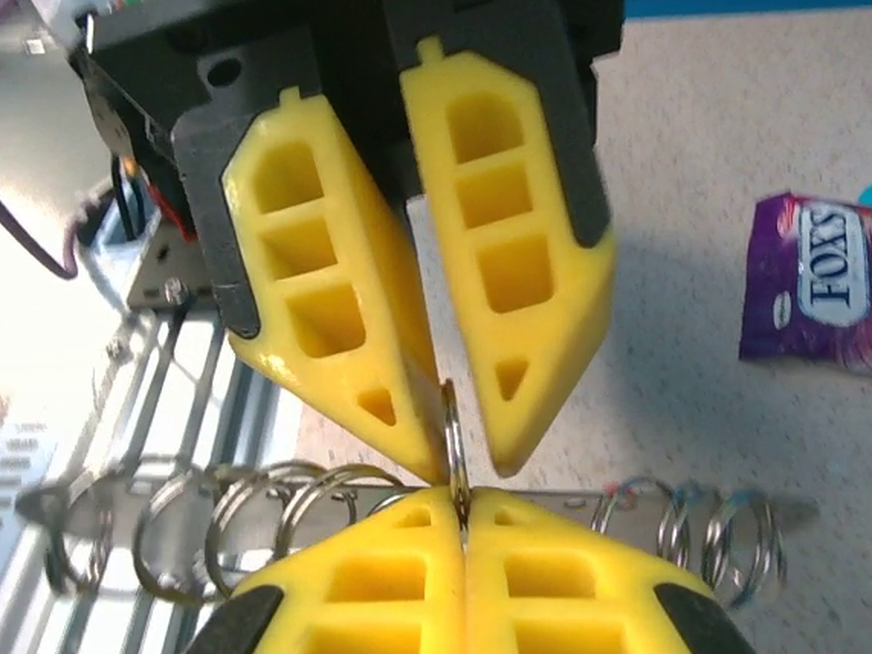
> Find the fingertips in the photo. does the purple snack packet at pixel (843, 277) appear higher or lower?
In the photo, the purple snack packet at pixel (843, 277) appears higher than the fingertips.
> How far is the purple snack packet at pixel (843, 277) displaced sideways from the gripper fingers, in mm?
Estimate: 219 millimetres to the right.
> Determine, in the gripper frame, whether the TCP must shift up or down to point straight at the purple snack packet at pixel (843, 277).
Shift down.
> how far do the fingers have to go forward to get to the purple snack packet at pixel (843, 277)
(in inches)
Approx. 9.6 inches.
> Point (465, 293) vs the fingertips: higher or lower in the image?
In the image, point (465, 293) appears higher than the fingertips.
